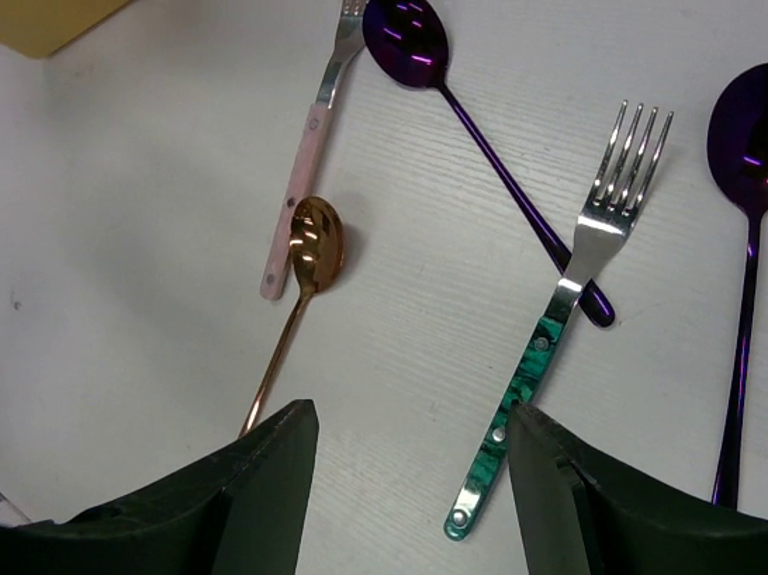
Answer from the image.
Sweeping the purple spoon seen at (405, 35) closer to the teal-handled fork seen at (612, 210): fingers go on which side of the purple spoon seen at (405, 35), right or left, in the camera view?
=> Left
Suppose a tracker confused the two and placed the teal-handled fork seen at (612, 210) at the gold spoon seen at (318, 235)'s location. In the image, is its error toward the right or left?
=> Left
